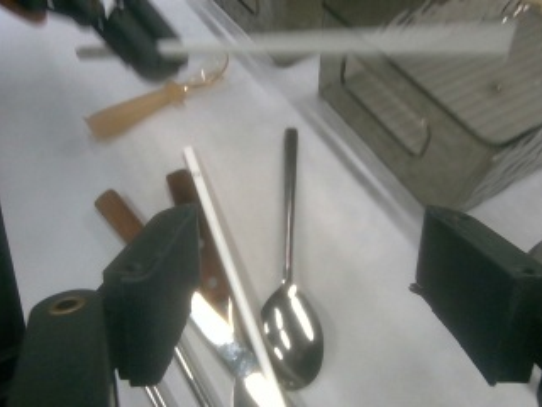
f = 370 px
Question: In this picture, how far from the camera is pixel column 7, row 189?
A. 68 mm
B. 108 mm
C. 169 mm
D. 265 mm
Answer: D

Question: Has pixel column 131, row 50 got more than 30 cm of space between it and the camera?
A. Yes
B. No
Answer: B

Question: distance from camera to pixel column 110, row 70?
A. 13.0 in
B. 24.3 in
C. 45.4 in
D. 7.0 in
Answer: A

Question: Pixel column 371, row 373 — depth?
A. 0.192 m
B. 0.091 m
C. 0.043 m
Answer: A

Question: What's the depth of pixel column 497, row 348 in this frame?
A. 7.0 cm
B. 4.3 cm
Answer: A

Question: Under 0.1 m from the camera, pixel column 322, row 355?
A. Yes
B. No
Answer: B

